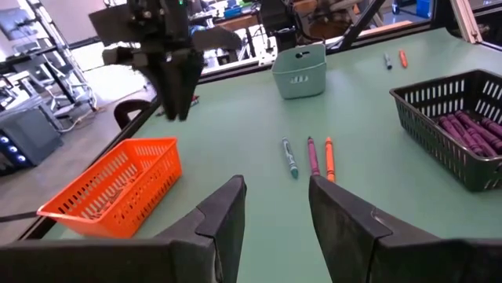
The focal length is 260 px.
Sideways direction for the orange crayon located at (330, 159) to reach alignment with the gripper, in image terms: left.
For the purple crayon located at (312, 156) to line up with the gripper, a person would need to move it in this view to the left.
The gripper backs away from the grey-blue crayon located at (288, 152) by moving to the left.
